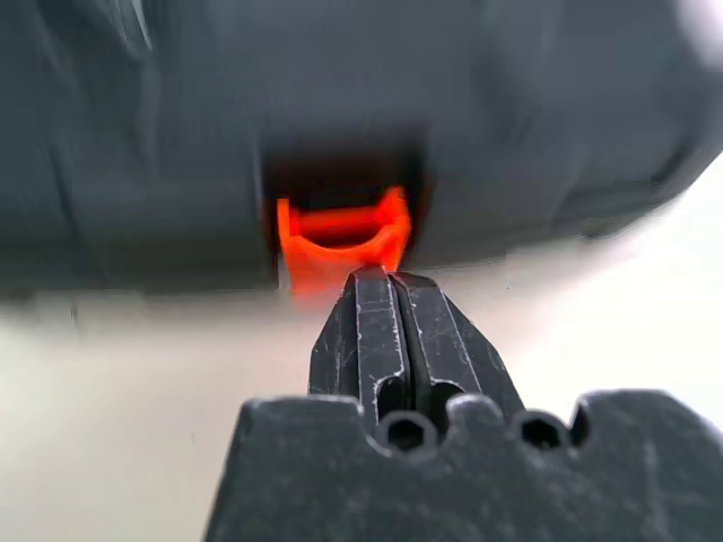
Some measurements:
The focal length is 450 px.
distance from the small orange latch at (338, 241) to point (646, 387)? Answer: Approximately 4.1 inches.
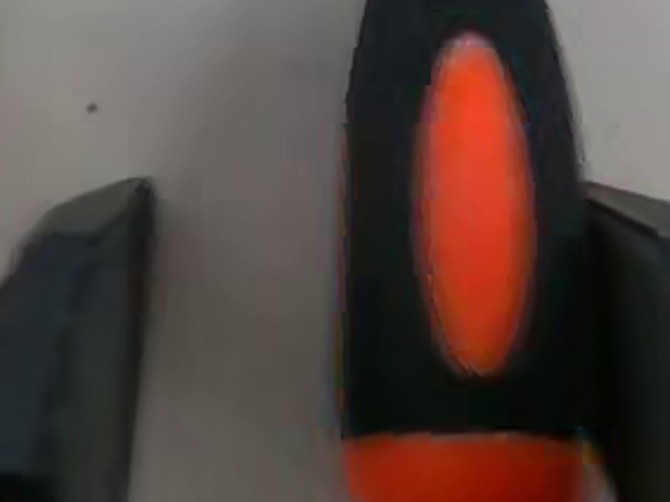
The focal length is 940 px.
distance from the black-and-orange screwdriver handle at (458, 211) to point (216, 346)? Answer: Approximately 1.2 inches.
